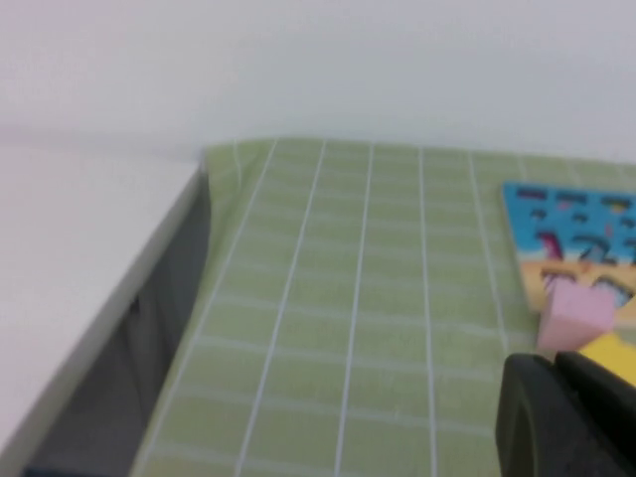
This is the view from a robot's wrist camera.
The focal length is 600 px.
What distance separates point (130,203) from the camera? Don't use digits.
Fifty-seven centimetres.
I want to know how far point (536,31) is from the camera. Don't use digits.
Fifty-seven centimetres.
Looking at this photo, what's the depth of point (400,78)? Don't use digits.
Sixty centimetres.
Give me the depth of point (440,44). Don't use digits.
Fifty-eight centimetres.
